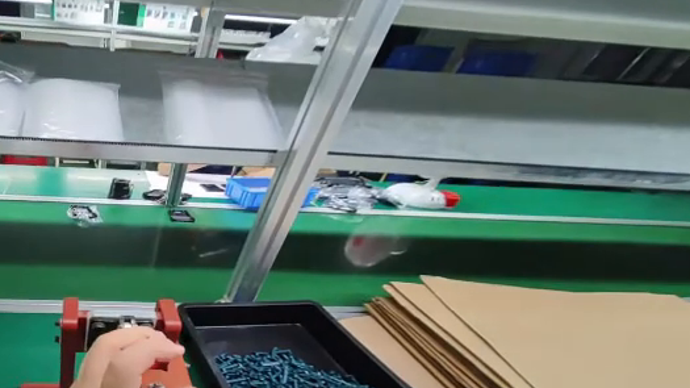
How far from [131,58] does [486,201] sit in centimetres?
170.0

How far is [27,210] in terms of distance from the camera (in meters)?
0.994

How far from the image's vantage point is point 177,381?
13.94 inches

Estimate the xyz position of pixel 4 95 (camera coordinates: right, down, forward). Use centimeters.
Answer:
(-42.9, -21.1, 50.1)

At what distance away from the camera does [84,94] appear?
569 mm

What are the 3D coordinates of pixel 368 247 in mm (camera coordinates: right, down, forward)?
(106, 268, 1900)

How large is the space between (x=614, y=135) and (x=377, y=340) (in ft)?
1.840

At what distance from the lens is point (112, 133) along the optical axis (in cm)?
53.7

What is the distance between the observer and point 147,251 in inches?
51.28

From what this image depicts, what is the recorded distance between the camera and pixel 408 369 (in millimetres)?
759

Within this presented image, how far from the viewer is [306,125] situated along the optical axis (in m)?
0.599

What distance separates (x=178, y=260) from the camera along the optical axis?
1.406 meters

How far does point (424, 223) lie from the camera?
1878 millimetres

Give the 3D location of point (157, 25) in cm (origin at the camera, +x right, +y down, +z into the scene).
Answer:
(-147.5, -194.4, 379.9)
